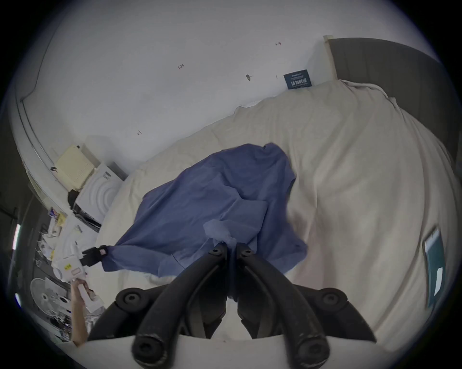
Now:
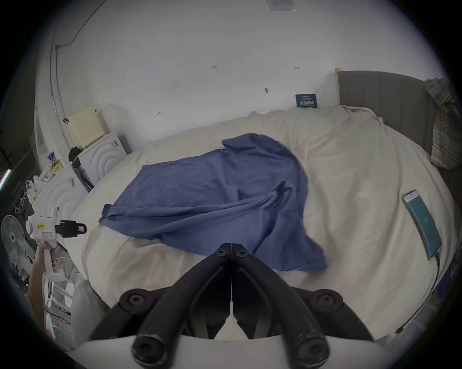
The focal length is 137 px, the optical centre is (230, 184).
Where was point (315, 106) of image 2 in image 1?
[309, 84]
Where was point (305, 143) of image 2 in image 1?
[314, 167]
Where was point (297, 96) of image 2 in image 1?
[285, 76]
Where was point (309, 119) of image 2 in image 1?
[309, 111]
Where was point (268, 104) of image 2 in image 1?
[254, 93]
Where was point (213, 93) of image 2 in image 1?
[189, 96]
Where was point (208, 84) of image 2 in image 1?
[181, 88]
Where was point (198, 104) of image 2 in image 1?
[176, 112]
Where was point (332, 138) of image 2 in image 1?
[347, 149]
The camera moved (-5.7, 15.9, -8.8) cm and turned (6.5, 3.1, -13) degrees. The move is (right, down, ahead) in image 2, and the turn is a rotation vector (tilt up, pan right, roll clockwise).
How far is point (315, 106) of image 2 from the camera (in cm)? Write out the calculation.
Same point in image 1: (309, 84)
Lens distortion: too large to triangulate
Depth ≈ 84.0 cm
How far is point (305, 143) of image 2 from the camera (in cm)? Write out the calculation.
Same point in image 1: (314, 167)
Lens distortion: too large to triangulate
Depth ≈ 36.2 cm
